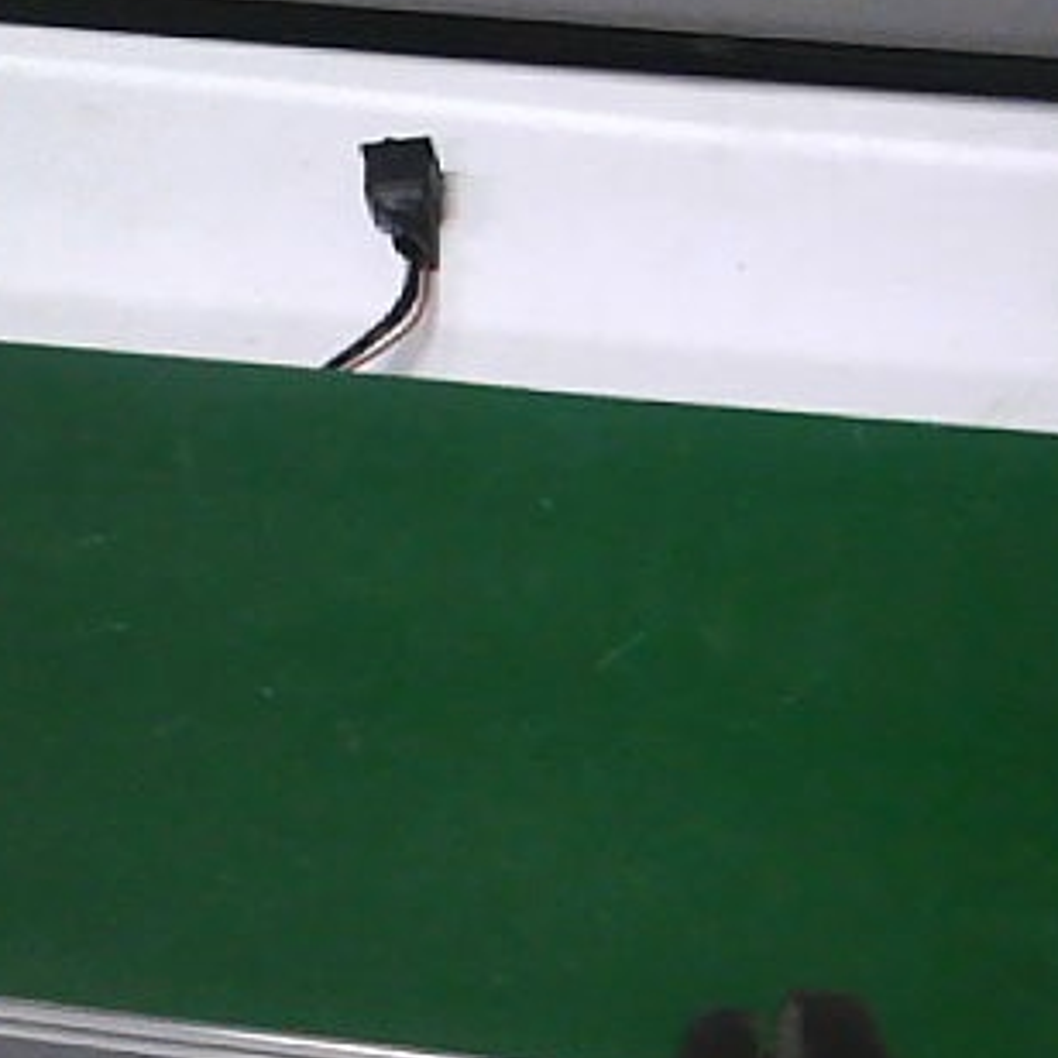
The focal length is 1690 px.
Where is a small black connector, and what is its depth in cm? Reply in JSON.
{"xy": [400, 166], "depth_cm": 48.1}
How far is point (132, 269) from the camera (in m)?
0.49
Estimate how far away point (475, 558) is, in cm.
34.9
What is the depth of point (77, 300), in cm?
48.3
